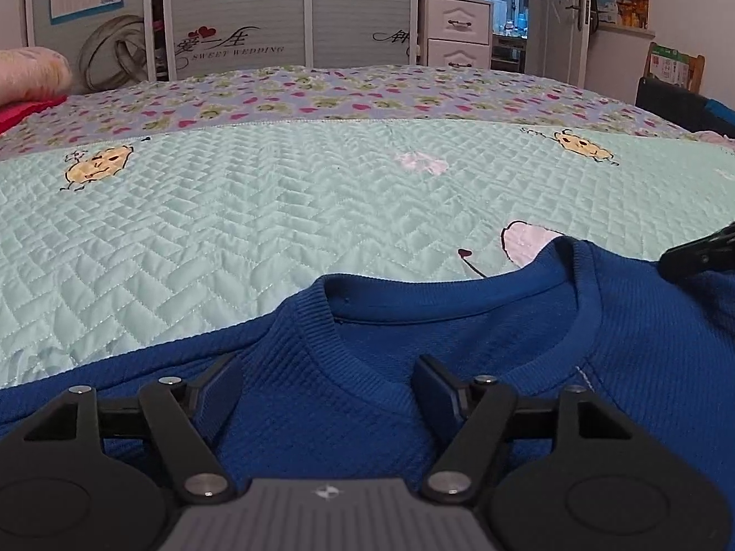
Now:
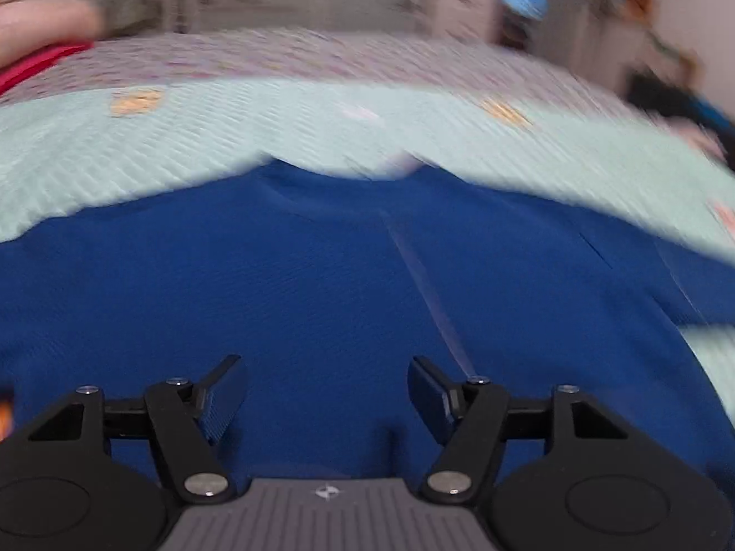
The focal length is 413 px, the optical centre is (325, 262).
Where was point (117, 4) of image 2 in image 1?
[96, 56]
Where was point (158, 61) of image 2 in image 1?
[132, 111]
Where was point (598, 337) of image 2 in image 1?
out of view
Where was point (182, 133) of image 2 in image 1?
[157, 210]
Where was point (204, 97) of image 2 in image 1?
[189, 151]
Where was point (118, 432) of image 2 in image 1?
on the gripper
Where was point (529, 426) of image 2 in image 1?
on the gripper
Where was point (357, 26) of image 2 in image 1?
[350, 63]
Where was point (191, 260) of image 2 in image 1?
out of view
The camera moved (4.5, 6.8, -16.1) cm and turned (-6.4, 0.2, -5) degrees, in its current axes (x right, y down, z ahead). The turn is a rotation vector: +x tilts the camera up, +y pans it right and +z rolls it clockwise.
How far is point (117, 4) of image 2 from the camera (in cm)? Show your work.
In image 1: (96, 56)
Lens distortion: too large to triangulate
Estimated depth: about 173.6 cm
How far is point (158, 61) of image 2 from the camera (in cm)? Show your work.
In image 1: (132, 111)
Lens distortion: too large to triangulate
Estimated depth: about 78.1 cm
